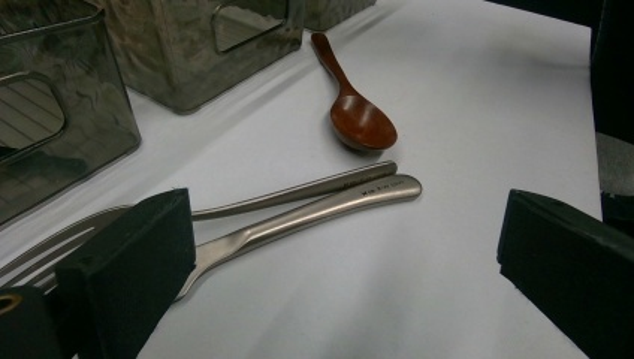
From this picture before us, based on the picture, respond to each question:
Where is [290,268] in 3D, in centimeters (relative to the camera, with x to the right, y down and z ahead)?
(-1.1, 4.2, 15.2)

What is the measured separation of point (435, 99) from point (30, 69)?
0.260 meters

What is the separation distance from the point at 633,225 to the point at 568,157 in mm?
102

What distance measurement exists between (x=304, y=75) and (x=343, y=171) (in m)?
0.115

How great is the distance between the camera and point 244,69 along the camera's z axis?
0.250 meters

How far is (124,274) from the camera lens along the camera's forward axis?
0.061 m

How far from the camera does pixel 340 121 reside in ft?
0.698

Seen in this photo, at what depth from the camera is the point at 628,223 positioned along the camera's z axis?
10.65 inches

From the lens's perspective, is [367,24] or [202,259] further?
[367,24]

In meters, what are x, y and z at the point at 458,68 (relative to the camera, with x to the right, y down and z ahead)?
(0.142, -0.110, 0.319)

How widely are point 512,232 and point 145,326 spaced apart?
0.276 feet

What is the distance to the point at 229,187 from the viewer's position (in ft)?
0.596

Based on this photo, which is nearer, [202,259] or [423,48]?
[202,259]

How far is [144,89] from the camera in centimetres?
22.4

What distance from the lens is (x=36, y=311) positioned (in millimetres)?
48

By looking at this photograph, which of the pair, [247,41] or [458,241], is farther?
[247,41]

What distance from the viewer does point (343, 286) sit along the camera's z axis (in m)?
0.148

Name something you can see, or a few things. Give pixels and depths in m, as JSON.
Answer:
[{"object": "brown wooden spoon", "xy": [356, 112], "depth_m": 0.219}]
